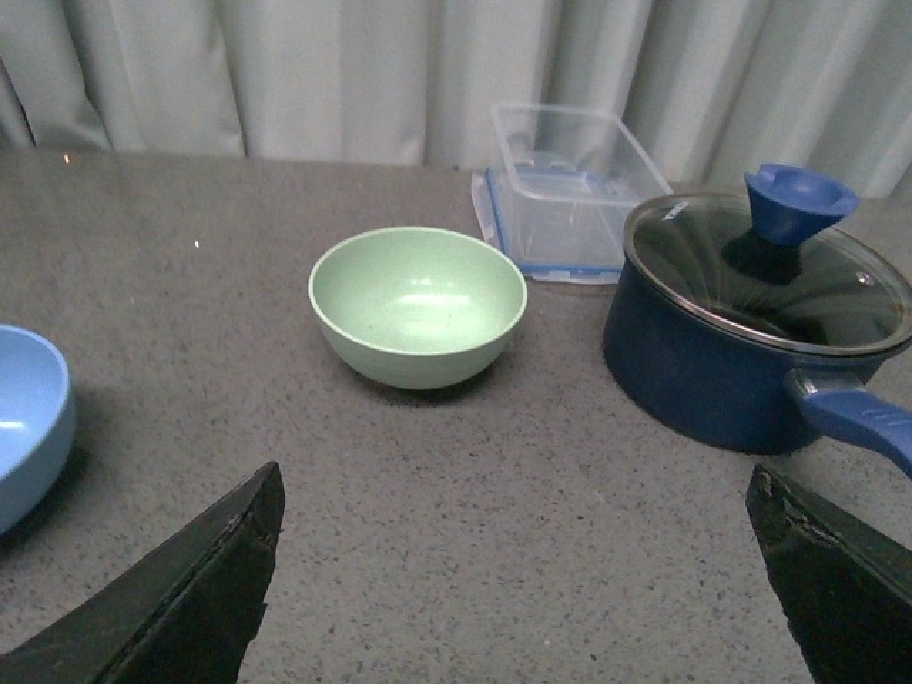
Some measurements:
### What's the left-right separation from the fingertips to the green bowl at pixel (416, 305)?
left: 38mm

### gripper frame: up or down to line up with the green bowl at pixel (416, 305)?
down

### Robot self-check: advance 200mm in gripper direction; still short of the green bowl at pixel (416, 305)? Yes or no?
yes

